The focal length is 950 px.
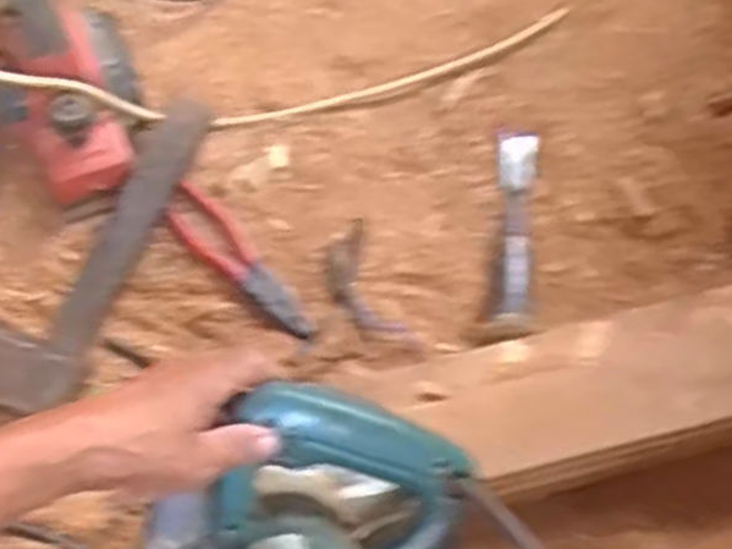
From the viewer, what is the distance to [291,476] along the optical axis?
65.4cm

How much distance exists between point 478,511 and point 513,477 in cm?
4.2

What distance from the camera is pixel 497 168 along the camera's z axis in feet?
3.111

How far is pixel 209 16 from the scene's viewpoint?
102.2 centimetres

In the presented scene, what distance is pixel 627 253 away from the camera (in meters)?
0.913

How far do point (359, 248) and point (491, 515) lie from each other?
0.855ft

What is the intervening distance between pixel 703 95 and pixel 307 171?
400 millimetres

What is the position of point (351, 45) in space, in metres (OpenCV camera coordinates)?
(-0.020, -0.238, 1.008)

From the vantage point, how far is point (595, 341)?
31.95 inches

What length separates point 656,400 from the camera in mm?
782

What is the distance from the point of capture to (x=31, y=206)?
34.91 inches

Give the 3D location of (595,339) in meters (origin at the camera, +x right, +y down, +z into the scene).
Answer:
(0.177, 0.052, 0.813)

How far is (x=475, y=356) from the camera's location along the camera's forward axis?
79.6cm

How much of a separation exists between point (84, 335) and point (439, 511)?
0.364 meters

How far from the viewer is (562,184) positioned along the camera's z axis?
93.9 cm

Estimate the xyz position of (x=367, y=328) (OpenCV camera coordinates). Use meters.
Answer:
(-0.003, 0.047, 0.845)
